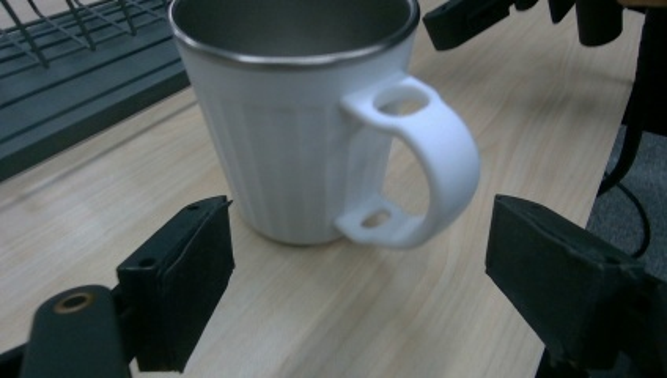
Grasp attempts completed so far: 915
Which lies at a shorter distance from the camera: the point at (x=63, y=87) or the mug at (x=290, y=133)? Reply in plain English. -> Of the point at (x=63, y=87) and the mug at (x=290, y=133), nearest the camera position is the mug.
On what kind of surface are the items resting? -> A light wood-grain tabletop.
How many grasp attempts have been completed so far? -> 915 grasp attempts.
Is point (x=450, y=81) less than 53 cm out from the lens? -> yes
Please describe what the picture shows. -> A white mug with a metallic rim stands on a light wood-grain table between two black gripper fingers, with a dark rack at the upper left and other black equipment at the upper right.
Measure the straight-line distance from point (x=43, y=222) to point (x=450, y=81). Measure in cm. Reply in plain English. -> Taking depth into account, point (x=43, y=222) and point (x=450, y=81) are 29.0 cm apart.
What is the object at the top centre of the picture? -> It is a white mug with a handle and a metallic rim.
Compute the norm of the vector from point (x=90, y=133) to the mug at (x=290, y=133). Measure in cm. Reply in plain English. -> Point (x=90, y=133) and the mug at (x=290, y=133) are 18.1 cm apart.
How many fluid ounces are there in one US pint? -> There are 16 US fluid ounces in one US pint.
